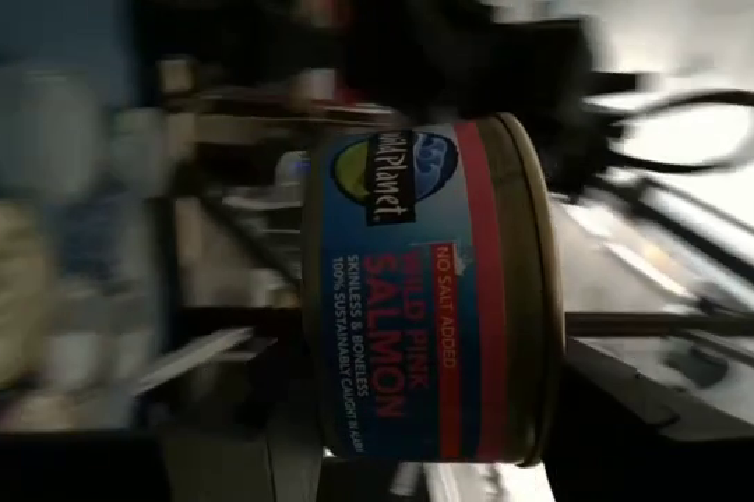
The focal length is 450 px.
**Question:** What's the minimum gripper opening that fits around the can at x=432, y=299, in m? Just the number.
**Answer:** 0.044

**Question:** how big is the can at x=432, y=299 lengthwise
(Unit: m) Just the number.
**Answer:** 0.065

